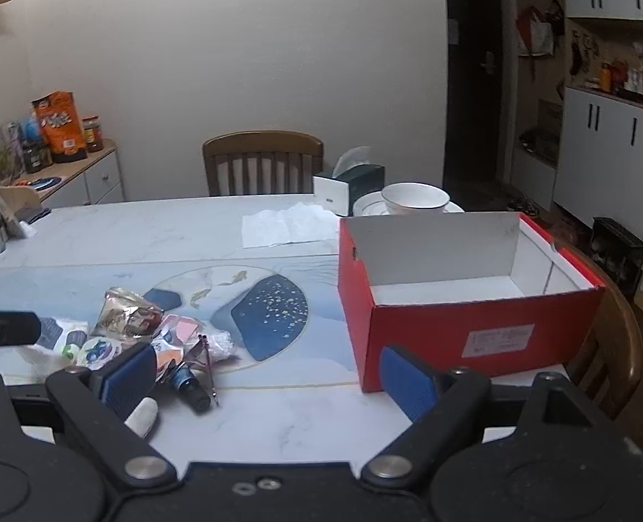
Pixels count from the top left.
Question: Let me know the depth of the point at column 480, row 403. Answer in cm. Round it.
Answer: 8 cm, roughly.

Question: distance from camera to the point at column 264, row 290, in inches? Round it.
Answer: Close to 23 in.

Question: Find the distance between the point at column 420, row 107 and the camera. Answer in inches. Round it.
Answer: It's about 59 in away.

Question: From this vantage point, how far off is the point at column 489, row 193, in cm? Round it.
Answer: That's 312 cm.

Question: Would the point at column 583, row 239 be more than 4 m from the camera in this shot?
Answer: nope

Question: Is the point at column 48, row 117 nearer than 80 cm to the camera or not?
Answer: nope

